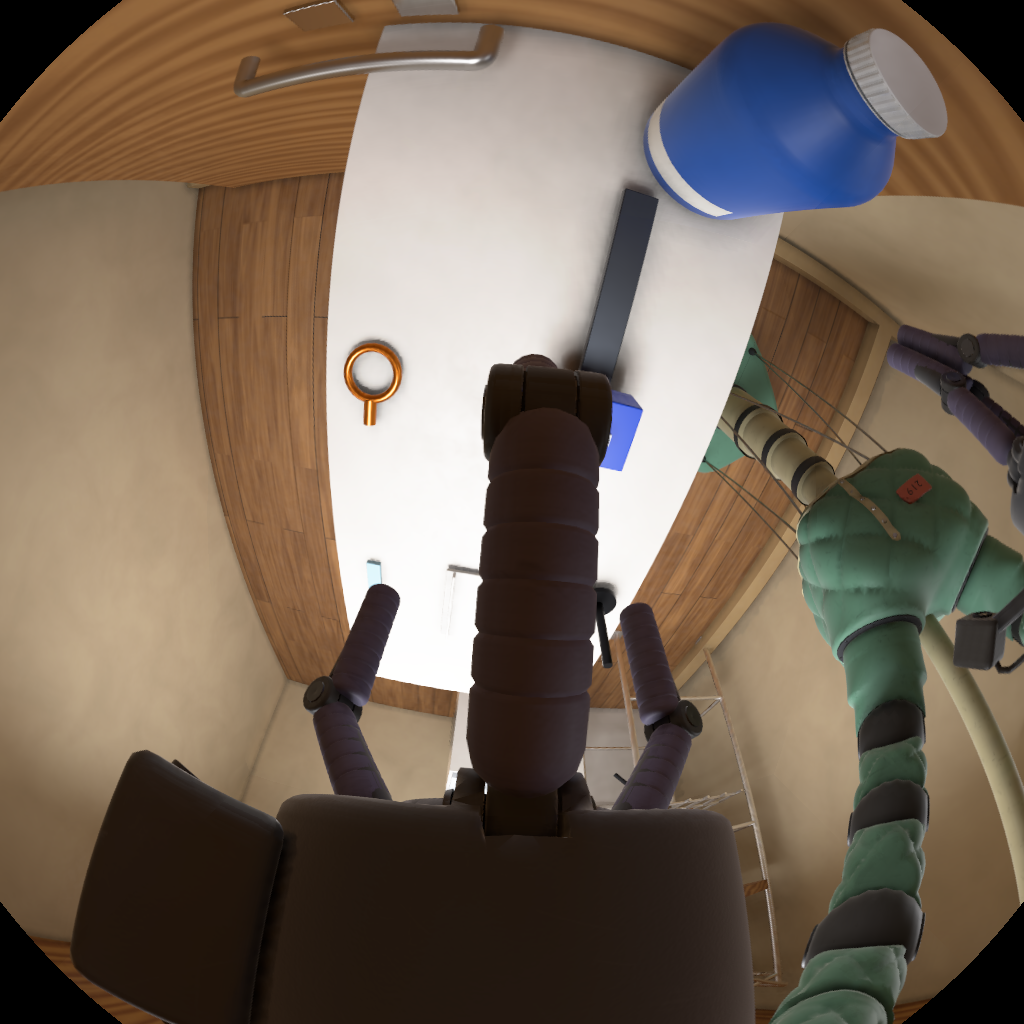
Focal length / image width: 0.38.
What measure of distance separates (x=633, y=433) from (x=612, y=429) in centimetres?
2.5

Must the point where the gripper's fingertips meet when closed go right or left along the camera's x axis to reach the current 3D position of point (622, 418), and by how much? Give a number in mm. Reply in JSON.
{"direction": "right", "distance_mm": 118}

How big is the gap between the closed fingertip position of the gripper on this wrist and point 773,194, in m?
0.342

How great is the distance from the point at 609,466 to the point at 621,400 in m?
0.077

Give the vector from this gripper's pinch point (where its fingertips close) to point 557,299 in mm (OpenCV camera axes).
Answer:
(52, -261, 275)

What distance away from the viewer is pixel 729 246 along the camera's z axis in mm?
345

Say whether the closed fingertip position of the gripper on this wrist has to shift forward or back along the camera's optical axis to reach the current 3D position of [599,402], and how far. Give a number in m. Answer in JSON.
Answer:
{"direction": "back", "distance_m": 0.085}

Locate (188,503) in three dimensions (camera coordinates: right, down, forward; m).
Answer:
(-1.608, -0.042, 1.458)

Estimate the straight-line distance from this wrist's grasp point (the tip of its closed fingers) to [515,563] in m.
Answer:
0.092

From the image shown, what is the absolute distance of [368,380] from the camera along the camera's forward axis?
0.467 meters

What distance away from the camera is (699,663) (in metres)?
2.277

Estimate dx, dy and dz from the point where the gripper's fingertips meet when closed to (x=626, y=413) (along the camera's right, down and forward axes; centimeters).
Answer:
(12.2, -11.8, 26.6)

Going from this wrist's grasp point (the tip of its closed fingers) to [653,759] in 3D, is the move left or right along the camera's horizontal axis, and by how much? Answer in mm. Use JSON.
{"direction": "right", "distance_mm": 38}

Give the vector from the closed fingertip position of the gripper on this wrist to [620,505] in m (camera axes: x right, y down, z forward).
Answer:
(0.161, -0.022, 0.435)

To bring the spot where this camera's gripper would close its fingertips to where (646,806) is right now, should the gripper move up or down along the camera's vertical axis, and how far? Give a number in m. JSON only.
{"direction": "down", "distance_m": 0.059}

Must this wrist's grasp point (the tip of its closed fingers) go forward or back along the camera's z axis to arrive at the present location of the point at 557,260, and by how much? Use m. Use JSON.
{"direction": "forward", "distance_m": 0.248}

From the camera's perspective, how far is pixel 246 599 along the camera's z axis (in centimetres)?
212.1

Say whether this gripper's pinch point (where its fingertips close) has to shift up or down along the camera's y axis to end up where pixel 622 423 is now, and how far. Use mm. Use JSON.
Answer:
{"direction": "up", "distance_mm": 109}

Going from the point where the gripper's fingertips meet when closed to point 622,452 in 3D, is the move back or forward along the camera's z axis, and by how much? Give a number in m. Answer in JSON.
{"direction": "forward", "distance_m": 0.293}
